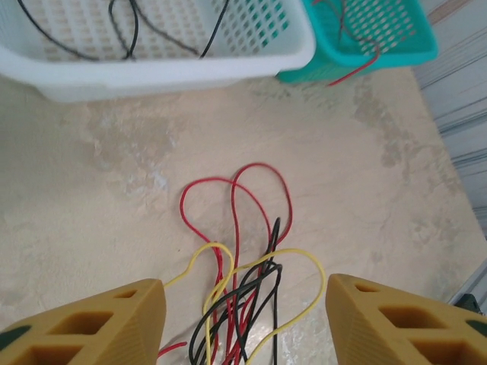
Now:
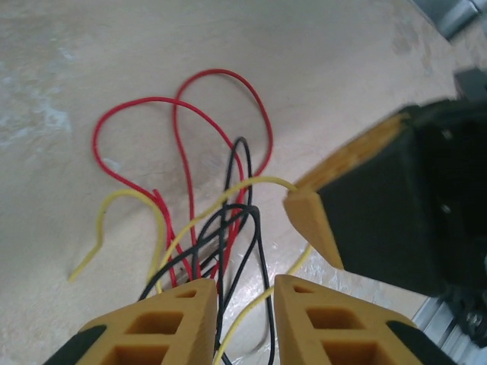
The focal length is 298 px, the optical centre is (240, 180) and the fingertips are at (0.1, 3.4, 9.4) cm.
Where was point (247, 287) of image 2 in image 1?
[263, 323]
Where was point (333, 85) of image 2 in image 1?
[337, 184]
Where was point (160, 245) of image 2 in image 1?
[210, 281]
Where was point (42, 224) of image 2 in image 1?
[141, 251]
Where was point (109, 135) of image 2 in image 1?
[189, 198]
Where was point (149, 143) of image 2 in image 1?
[212, 207]
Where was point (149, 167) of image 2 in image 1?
[210, 224]
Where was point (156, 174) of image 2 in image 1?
[214, 230]
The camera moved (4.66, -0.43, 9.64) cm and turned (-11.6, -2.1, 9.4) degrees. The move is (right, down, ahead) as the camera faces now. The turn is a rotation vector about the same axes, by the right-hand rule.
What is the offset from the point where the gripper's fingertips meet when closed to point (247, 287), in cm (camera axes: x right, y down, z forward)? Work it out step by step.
In image 1: (263, 323)
Lens distortion: small
With the camera's turn undone = (263, 323) rotated by (11.6, 2.1, -9.4) degrees = (289, 249)
Disparity in x = 289 - 247 = 42 px
Pixels from centre = 289 - 240 = 49 px
Depth = (focal length × move right - pixels from centre × move ahead) / disparity = (298 × 4.66 - 49 × 9.64) / 42 = (1388.68 - 472.36) / 42 = 916.32 / 42 = 21.8 cm
Right of the camera = (x - centre x) × depth / focal length = (247 - 240) × 21.8 / 298 = 0.5 cm
Down from the camera = (y - centre y) × depth / focal length = (287 - 180) × 21.8 / 298 = 7.8 cm
From the fingertips = (right, down, depth) - fingertips = (0.5, 7.8, 21.8) - (0.1, 3.4, 9.4) = (0.4, 4.4, 12.4) cm
Is that point where the fingertips would close? no
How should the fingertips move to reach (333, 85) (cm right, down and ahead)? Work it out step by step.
In image 1: (337, 184)
Lens distortion: small
With the camera's turn undone = (337, 184) rotated by (11.6, 2.1, -9.4) degrees = (346, 105)
Disparity in y = 105 - 85 = 20 px
Pixels from centre = 105 - 180 = -75 px
Depth = (focal length × move down - pixels from centre × move ahead) / disparity = (298 × (-0.43) - (-75) × 9.64) / 20 = (-128.14 - (-723)) / 20 = 594.86 / 20 = 29.7 cm
Right of the camera = (x - centre x) × depth / focal length = (333 - 240) × 29.7 / 298 = 9.3 cm
Down from the camera = (y - centre y) × depth / focal length = (85 - 180) × 29.7 / 298 = -9.5 cm
From the fingertips = (right, down, depth) - fingertips = (9.3, -9.5, 29.7) - (0.1, 3.4, 9.4) = (9.2, -12.9, 20.3) cm
Is that point where the fingertips would close? no
